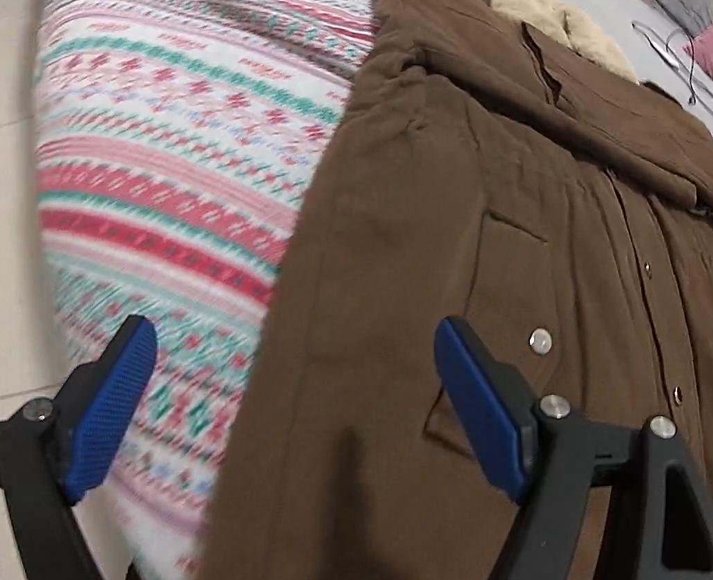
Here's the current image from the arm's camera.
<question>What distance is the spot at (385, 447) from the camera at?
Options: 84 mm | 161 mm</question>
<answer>161 mm</answer>
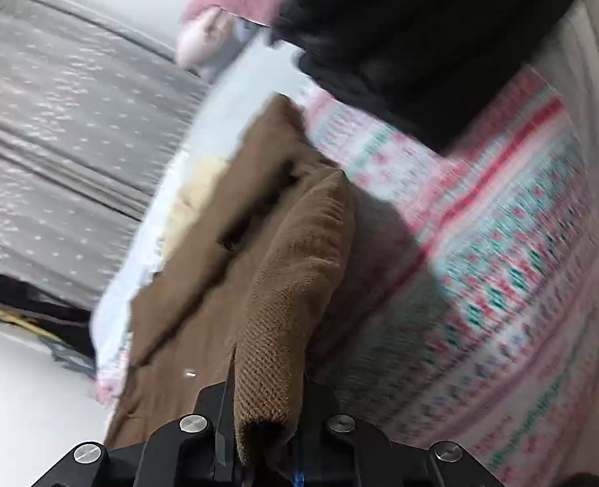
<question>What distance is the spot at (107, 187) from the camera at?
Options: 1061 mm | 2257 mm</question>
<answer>2257 mm</answer>
